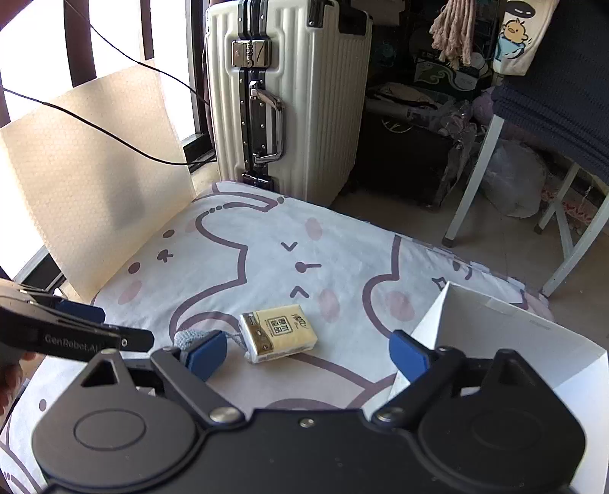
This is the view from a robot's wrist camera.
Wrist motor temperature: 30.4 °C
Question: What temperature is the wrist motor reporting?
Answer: The wrist motor is reporting 30.4 °C.

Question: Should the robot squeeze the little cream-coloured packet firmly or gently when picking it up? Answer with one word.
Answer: Gently

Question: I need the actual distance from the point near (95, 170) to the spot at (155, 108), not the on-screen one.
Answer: roughly 0.154 metres

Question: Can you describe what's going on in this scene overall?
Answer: Black robot grippers with blue pads reach over a cloth where a small packet lies, with an open white box to the right. Behind the cloth stand a silver suitcase and some cluttered belongings, and bright light comes in from the left.

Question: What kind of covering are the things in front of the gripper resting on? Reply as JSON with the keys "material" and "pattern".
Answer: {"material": "fabric", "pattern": "cartoon animals"}

